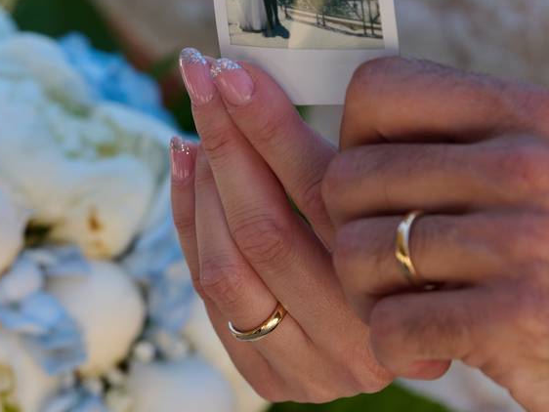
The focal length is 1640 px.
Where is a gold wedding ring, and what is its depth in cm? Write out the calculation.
Pixel: (404, 248)
Edge pixels: (405, 216), (410, 283)
Apparent span = sqrt((410 - 405)**2 + (283 - 216)**2) = 67 px
True span ~ 1.7 cm
Depth = focal length * true span / apparent span = 1640 * 1.7 / 67 = 41.6 cm
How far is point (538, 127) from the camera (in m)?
0.41
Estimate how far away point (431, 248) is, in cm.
41.1
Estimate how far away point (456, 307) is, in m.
0.40
